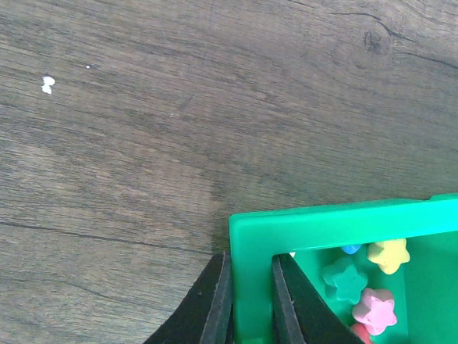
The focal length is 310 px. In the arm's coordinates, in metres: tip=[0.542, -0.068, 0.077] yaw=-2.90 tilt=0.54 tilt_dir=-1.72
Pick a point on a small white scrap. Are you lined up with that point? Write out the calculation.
Small white scrap: pixel (48, 81)
Where the gripper would land: (224, 234)
Gap right in the image ~ -0.083 m
Gap up in the image ~ 0.075 m
Image right, in the arm's axes = (cos(yaw), sin(yaw)) = (cos(-2.90), sin(-2.90)) = (-0.971, -0.239)
Image up, in the arm's axes = (-sin(yaw), cos(yaw)) = (0.239, -0.971)
Move = gap right * image right + gap up * image up = -0.083 * (-0.971, -0.239) + 0.075 * (0.239, -0.971) = (0.099, -0.053) m
Target = tip + move = (0.542, -0.068) + (0.099, -0.053) = (0.641, -0.121) m
Distance to move = sqrt(0.099**2 + (-0.053)**2) = 0.112 m
Lined up (within 0.02 m)? 0.112 >= 0.02, so no
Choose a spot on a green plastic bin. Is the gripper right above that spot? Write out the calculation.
Green plastic bin: pixel (444, 291)
Where the gripper would land: (224, 234)
Gap right in the image ~ 0.102 m
Gap up in the image ~ -0.026 m
Image right, in the arm's axes = (cos(yaw), sin(yaw)) = (cos(-2.90), sin(-2.90)) = (-0.971, -0.239)
Image up, in the arm's axes = (-sin(yaw), cos(yaw)) = (0.239, -0.971)
Move = gap right * image right + gap up * image up = 0.102 * (-0.971, -0.239) + (-0.026) * (0.239, -0.971) = (-0.105, 0.001) m
Target = tip + move = (0.542, -0.068) + (-0.105, 0.001) = (0.437, -0.067) m
Distance to move = sqrt((-0.105)**2 + 0.001**2) = 0.105 m
Lined up (within 0.02 m)? 0.105 >= 0.02, so no
